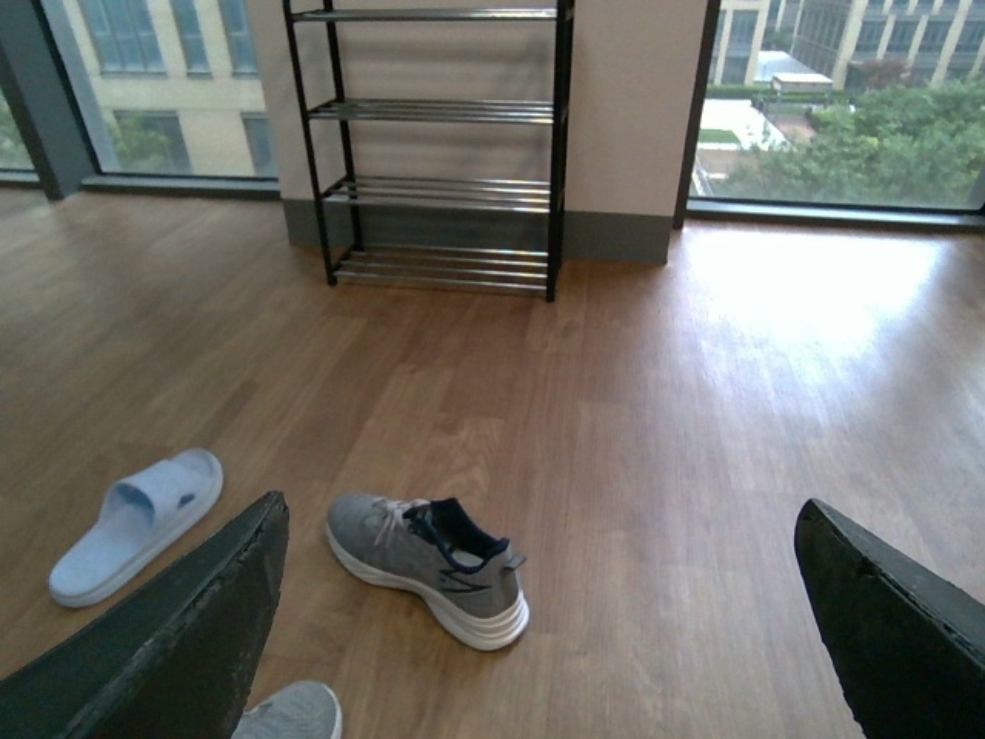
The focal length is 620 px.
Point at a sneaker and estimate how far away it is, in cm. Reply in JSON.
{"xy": [422, 547], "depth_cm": 62.8}
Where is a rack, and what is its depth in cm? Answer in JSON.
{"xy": [360, 196], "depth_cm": 144.6}
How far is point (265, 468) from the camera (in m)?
0.865
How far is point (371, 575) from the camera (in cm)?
66.6
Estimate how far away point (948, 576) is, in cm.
70.3
